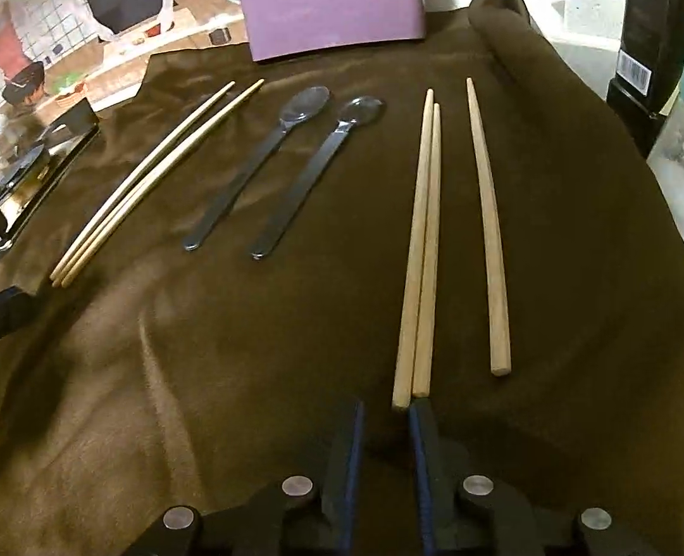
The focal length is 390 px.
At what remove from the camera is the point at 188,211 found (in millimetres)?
229

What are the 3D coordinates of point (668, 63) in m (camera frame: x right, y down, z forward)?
(0.168, -0.123, 0.128)

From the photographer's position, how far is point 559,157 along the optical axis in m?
0.167

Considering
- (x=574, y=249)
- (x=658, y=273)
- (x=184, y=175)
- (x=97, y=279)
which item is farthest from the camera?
(x=184, y=175)

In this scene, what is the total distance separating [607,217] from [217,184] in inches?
8.64

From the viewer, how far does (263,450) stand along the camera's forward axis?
0.127 meters

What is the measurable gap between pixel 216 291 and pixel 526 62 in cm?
22.7

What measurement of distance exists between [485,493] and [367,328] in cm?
8.8

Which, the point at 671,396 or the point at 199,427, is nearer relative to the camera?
the point at 671,396

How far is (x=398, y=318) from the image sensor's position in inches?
5.83

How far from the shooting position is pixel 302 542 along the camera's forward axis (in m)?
0.059

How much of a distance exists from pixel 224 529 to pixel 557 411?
100 mm

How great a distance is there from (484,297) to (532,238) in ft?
0.121

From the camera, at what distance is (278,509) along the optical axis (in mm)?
66

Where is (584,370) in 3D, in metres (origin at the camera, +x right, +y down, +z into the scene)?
(0.077, 0.029, 0.104)

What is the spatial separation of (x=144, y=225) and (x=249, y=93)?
15.6cm

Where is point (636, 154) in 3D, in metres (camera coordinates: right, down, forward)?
(0.124, -0.057, 0.126)

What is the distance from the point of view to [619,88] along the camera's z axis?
180 millimetres

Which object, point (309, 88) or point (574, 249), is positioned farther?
point (309, 88)

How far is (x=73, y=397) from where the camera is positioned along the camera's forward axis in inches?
6.31

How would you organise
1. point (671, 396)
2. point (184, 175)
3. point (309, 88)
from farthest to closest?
point (309, 88) > point (184, 175) > point (671, 396)

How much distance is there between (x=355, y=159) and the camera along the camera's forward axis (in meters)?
0.220

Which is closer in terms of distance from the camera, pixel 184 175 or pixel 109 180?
pixel 184 175
